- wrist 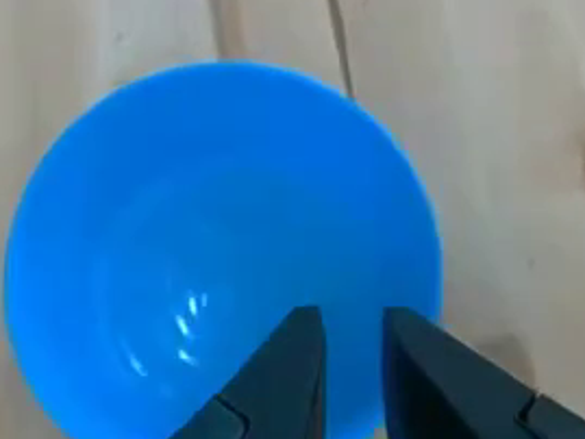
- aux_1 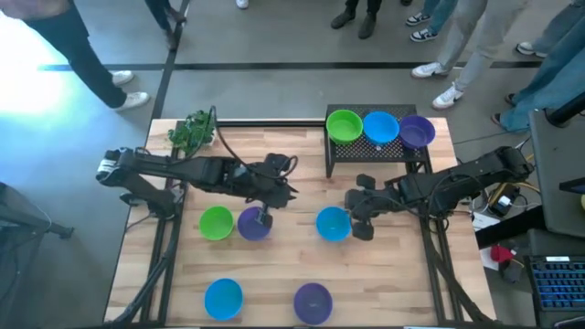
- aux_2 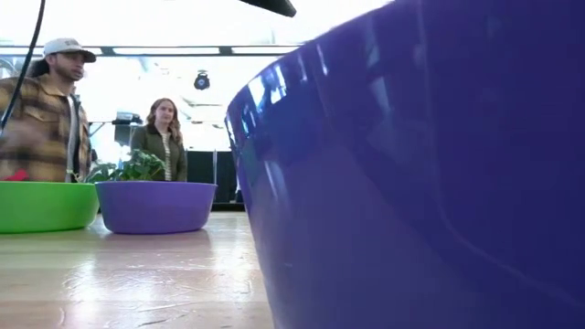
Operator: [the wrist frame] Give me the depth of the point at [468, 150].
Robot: Approximately 25.1 centimetres.
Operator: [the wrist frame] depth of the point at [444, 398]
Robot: Somewhere near 7.5 centimetres.
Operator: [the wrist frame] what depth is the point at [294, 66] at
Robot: 25.6 centimetres, roughly.
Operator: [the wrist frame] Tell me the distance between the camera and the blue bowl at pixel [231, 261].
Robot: Close to 23.5 centimetres.
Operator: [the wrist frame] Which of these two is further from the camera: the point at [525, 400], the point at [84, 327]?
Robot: Looks like the point at [84, 327].
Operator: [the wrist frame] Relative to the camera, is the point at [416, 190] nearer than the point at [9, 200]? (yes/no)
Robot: Yes
